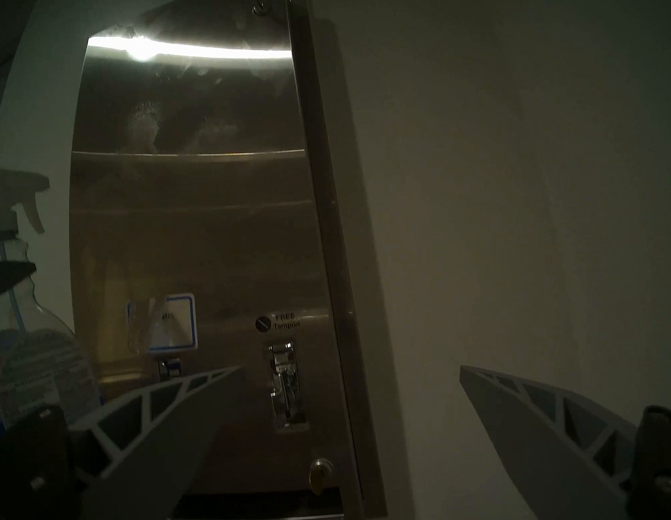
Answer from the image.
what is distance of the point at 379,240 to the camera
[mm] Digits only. 374
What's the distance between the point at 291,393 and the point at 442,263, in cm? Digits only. 21.7
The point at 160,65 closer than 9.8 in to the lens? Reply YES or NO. NO
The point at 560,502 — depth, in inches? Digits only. 2.2
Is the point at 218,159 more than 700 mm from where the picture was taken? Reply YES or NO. NO
